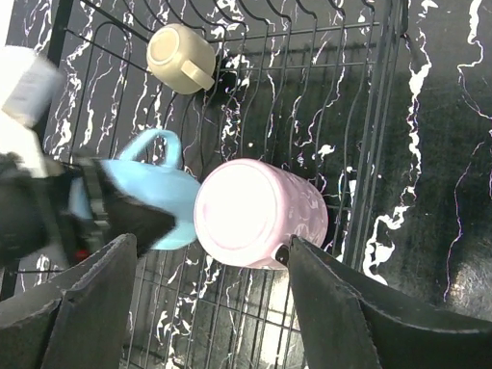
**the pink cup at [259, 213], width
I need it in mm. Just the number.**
78

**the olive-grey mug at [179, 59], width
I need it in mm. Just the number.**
82

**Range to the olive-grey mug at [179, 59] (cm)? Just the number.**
38.3

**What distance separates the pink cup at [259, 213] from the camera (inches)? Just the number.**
10.9

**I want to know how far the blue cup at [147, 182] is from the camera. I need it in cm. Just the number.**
30.1

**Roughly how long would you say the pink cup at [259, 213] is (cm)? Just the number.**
11.9

